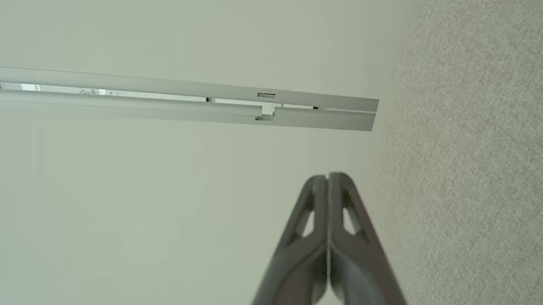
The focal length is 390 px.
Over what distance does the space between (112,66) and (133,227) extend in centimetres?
36.3

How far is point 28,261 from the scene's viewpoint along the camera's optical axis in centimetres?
94.9

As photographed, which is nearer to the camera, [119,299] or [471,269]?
[471,269]

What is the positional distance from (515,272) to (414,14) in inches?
9.29

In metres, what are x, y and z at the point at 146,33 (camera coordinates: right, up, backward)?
(-0.218, 0.210, -0.725)

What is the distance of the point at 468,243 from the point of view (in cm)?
21.2

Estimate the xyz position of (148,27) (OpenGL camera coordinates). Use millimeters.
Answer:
(-214, 220, -719)

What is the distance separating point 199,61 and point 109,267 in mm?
549

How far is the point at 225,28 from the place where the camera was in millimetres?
720

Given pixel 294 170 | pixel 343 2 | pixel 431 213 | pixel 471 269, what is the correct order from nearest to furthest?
pixel 471 269 → pixel 431 213 → pixel 343 2 → pixel 294 170

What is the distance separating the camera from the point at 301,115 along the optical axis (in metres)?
0.799

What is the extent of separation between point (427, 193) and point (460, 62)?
0.299 ft

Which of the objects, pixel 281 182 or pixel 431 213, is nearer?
pixel 431 213

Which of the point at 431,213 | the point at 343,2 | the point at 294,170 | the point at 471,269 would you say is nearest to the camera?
the point at 471,269

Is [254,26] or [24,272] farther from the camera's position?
[24,272]

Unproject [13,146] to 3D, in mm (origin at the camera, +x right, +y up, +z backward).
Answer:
(-500, 11, -815)

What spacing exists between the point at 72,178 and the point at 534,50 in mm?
867

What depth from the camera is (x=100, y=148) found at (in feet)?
2.689

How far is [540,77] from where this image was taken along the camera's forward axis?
0.166 meters

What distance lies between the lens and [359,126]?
809mm

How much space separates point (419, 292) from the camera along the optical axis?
0.871 ft

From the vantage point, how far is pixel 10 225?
0.900 meters

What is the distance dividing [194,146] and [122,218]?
0.242m
